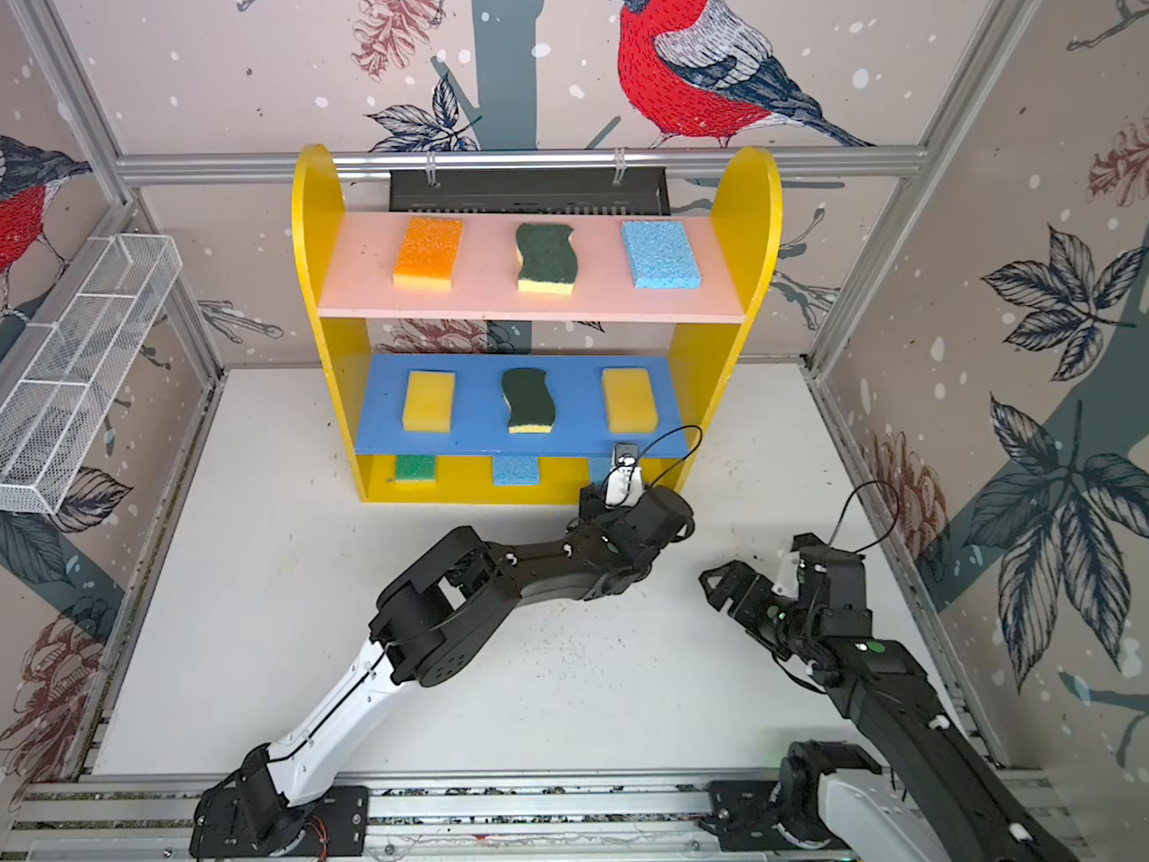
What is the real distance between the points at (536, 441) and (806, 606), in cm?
40.5
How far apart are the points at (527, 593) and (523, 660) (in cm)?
30.6
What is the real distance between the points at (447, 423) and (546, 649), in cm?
34.7
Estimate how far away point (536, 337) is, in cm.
123.9
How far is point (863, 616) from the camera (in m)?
0.653
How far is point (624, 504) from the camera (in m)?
0.863
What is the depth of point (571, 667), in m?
0.865
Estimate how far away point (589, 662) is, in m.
0.870
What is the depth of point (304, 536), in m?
0.997
